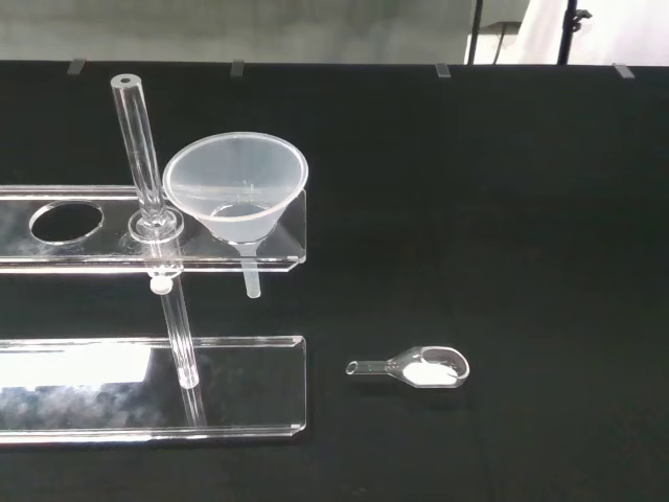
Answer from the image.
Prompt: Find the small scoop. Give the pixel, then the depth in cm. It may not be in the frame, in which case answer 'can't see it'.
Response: (413, 367), 56 cm

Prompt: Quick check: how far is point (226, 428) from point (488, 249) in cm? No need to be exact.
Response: Approx. 34 cm.

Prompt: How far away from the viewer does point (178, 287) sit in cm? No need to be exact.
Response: Approx. 46 cm.

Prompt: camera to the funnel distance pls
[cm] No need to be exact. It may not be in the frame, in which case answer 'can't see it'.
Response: Approx. 44 cm.

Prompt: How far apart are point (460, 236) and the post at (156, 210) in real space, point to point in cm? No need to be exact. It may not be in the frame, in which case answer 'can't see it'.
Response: Approx. 38 cm.

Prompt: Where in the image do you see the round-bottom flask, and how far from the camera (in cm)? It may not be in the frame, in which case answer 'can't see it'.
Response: can't see it

